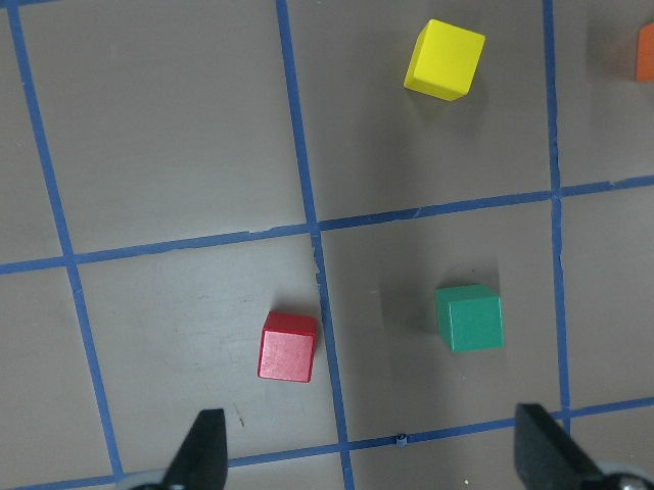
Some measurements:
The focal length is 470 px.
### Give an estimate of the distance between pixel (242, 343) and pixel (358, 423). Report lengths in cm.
Approximately 14.9 cm.

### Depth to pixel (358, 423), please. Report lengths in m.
Approximately 0.500 m.

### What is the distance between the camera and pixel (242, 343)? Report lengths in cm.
Approximately 48.1 cm.

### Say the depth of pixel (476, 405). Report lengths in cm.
Approximately 50.1 cm.

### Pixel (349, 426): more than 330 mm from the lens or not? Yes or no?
Yes.

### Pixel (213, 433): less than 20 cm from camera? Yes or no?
Yes.

